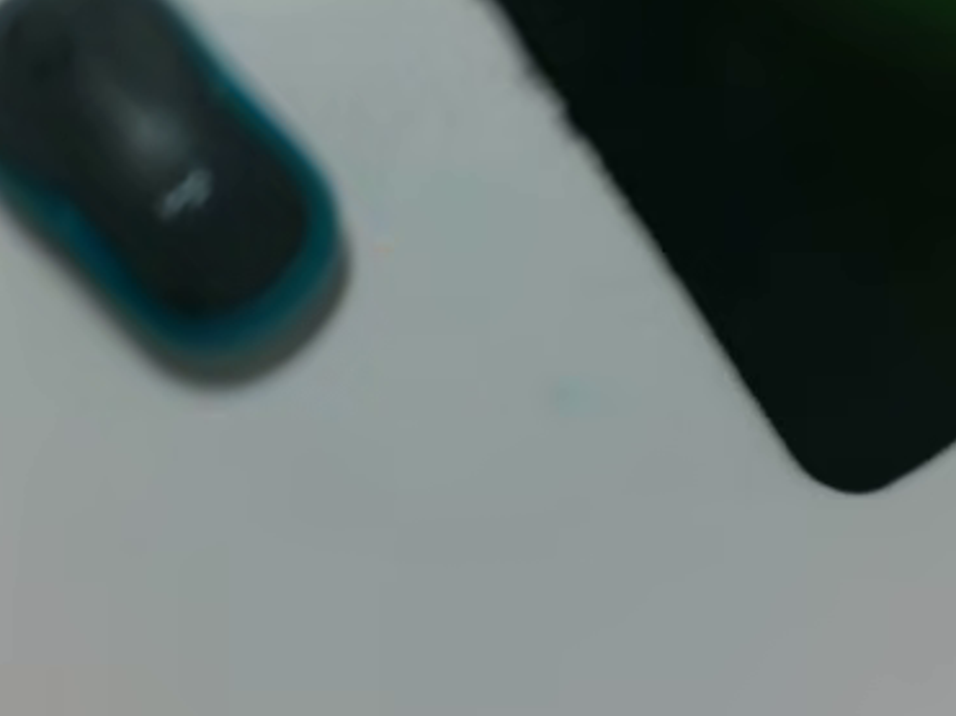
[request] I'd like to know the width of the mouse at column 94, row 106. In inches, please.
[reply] Width-wise, the mouse at column 94, row 106 comes in at 2.1 inches.
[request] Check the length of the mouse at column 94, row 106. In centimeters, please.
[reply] The overall length of the mouse at column 94, row 106 works out to 9.6 centimeters.
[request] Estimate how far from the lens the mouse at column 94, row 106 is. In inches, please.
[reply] The distance between the lens and the mouse at column 94, row 106 is 13.0 inches.
